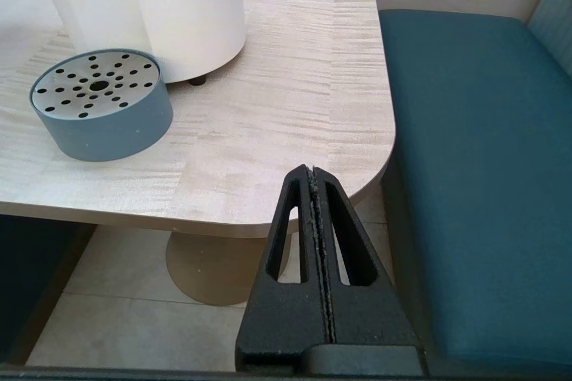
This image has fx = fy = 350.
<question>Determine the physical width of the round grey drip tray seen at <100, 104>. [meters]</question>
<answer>0.111 m</answer>
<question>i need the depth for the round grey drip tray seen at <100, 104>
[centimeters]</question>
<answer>31.5 cm</answer>
